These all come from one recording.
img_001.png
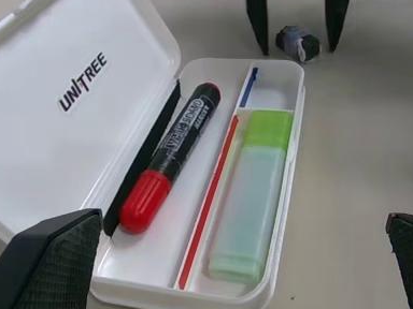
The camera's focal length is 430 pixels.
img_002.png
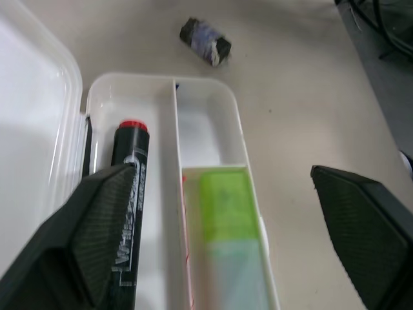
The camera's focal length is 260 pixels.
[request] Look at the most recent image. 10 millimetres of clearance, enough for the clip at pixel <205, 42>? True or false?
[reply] False
